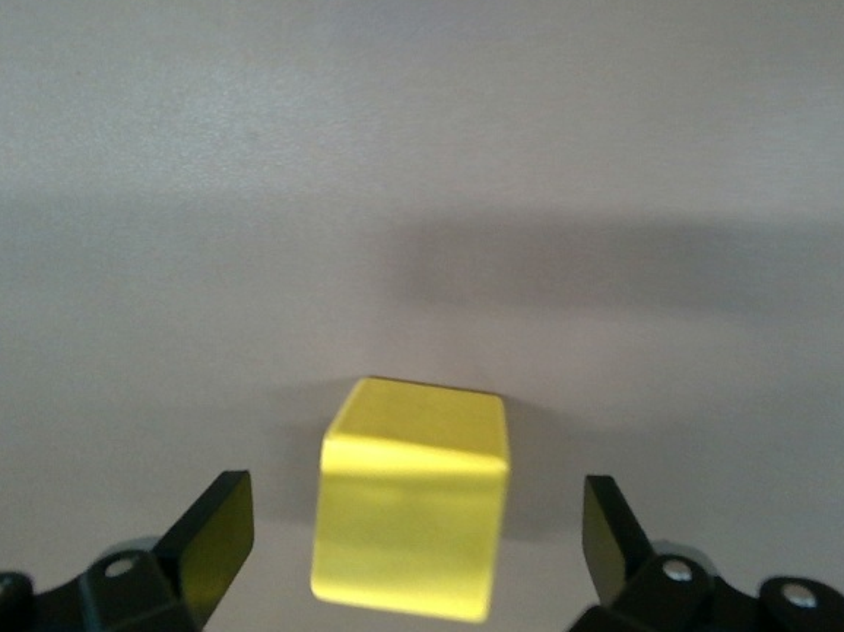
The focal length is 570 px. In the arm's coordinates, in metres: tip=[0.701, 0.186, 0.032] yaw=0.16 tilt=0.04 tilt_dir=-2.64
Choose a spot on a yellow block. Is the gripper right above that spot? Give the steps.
Yellow block: pixel (415, 520)
Where the gripper would land: (423, 489)
Gap right in the image ≈ -0.001 m
Gap up in the image ≈ -0.001 m
Image right, in the arm's axes = (cos(yaw), sin(yaw)) = (cos(0.16), sin(0.16)) = (0.987, 0.159)
Image up, in the arm's axes = (-sin(yaw), cos(yaw)) = (-0.159, 0.987)
Move = gap right × image right + gap up × image up = -0.001 × (0.987, 0.159) + (-0.001) × (-0.159, 0.987) = (-0.001, -0.001) m
New position = tip + move = (0.701, 0.186) + (-0.001, -0.001) = (0.700, 0.185) m
Length of the move = √((-0.001)² + (-0.001)²) = 0.001 m
Lined up (within 0.02 m)? 0.001 < 0.02, so yes
